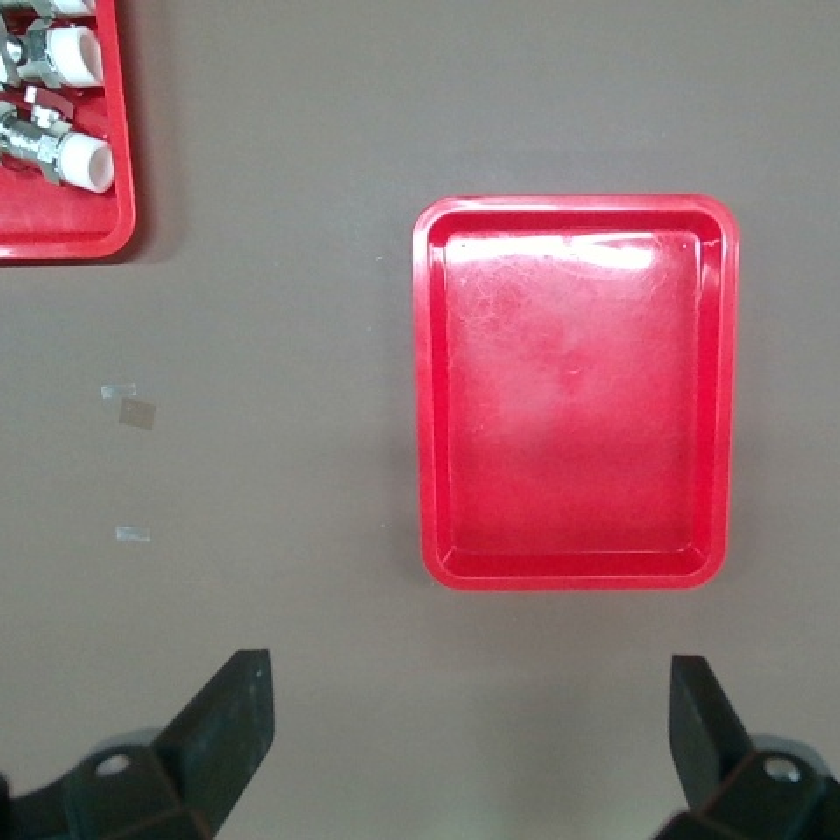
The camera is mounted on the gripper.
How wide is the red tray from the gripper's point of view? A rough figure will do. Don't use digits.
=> Twenty-seven centimetres
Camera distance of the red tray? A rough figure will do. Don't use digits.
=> Fifty-nine centimetres
